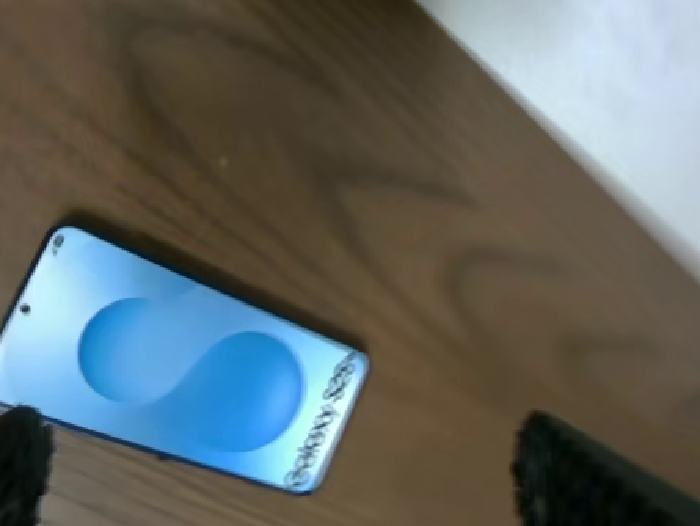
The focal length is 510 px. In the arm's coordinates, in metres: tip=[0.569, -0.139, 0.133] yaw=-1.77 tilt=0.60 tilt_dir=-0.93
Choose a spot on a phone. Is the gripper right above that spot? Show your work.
Phone: pixel (151, 361)
Where the gripper would land: (157, 332)
Gap right in the image ≈ -0.003 m
Gap up in the image ≈ -0.012 m
Image right, in the arm's axes = (cos(yaw), sin(yaw)) = (cos(-1.77), sin(-1.77)) = (-0.198, -0.980)
Image up, in the arm's axes = (-sin(yaw), cos(yaw)) = (0.980, -0.198)
Move = gap right · image right + gap up · image up = -0.003 · (-0.198, -0.980) + (-0.012) · (0.980, -0.198) = (-0.011, 0.005) m
Target = tip + move = (0.569, -0.139) + (-0.011, 0.005) = (0.558, -0.134) m
Distance to move = √((-0.011)² + 0.005²) = 0.012 m
Lined up (within 0.02 m)? 0.012 < 0.02, so yes
